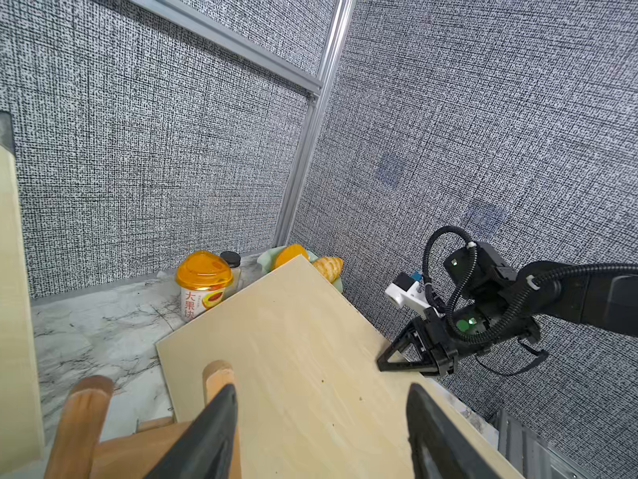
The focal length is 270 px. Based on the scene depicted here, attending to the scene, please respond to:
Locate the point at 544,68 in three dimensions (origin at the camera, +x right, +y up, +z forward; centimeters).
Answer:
(38.4, 27.3, 46.2)

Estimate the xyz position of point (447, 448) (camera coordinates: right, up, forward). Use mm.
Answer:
(32, -49, 67)

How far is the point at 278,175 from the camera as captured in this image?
77.6 centimetres

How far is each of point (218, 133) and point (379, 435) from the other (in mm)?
589

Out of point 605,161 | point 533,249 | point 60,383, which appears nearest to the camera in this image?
point 60,383

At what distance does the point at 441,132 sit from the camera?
1.877 feet

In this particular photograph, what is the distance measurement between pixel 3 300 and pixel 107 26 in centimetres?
37.3

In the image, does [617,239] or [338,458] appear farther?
[617,239]

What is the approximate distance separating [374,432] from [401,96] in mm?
609

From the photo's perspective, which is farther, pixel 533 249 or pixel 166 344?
pixel 533 249

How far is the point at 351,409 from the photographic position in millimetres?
334

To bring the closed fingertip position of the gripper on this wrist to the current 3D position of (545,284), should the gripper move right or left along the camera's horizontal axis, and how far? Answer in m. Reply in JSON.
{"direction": "right", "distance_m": 0.237}

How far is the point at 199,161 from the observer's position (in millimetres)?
583

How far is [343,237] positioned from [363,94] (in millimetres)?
345

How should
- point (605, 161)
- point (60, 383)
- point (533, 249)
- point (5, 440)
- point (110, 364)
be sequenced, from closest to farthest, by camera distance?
point (5, 440), point (60, 383), point (110, 364), point (605, 161), point (533, 249)

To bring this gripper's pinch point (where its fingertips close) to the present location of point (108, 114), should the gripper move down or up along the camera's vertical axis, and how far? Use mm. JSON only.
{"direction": "up", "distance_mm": 242}

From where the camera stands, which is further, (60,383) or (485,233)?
(485,233)

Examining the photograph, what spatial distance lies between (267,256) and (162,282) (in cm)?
23.6

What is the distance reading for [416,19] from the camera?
1.880ft

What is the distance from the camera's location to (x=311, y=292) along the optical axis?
1.509 feet

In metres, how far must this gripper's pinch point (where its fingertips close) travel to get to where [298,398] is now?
0.29

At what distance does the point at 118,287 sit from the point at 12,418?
297 millimetres

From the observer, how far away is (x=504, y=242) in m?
0.53

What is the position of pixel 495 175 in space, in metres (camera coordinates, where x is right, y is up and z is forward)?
(0.342, 0.115, 0.525)

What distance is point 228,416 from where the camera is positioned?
0.08m

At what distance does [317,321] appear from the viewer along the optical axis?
419 mm

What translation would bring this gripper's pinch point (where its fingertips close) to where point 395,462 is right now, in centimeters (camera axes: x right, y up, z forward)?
(8.7, -18.3, 20.3)
